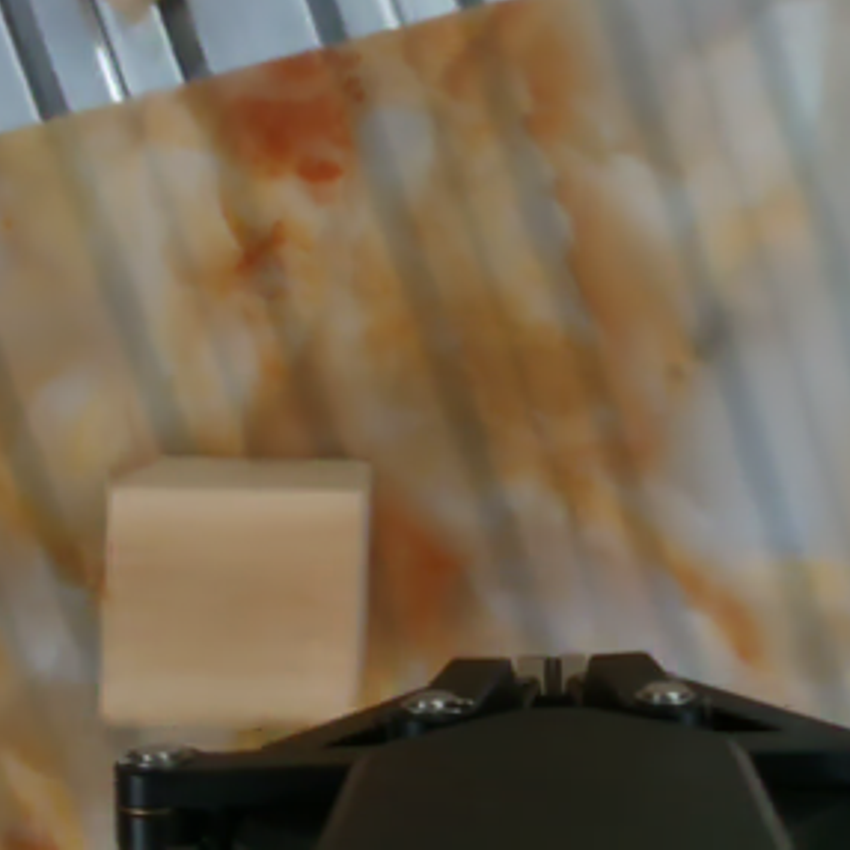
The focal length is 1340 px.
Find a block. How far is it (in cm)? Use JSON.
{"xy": [233, 533], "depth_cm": 33.8}
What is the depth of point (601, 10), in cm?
39.1
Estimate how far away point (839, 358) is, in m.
0.407
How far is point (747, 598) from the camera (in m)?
0.409
